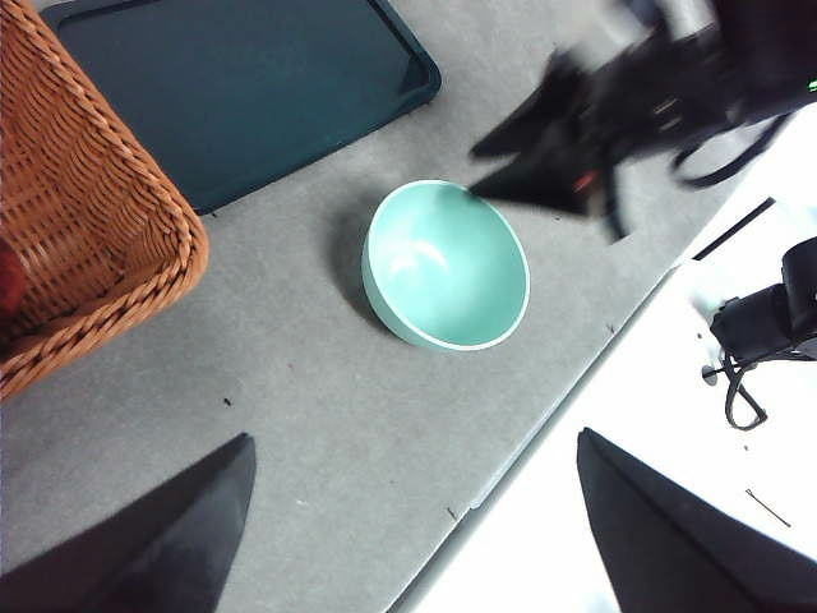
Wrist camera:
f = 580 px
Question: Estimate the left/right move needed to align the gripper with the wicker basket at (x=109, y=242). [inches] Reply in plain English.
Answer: The left-right offset of the wicker basket at (x=109, y=242) with respect to the end effector is 6.9 in to the left.

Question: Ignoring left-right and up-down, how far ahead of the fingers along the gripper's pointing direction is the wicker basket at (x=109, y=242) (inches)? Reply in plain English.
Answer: The fingertips would draw level with the wicker basket at (x=109, y=242) after a forward move of 8.5 in.

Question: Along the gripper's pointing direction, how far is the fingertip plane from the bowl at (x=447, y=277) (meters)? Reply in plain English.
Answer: The approach-axis offset between the TCP and the bowl at (x=447, y=277) is 0.310 m.

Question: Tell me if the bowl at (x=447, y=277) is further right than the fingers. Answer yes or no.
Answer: Yes.

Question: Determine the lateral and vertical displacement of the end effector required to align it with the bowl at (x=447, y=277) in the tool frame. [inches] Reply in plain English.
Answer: The alignment correction needed for the bowl at (x=447, y=277) in the end effector's frame is 0.8 in to the right and 2.4 in down.

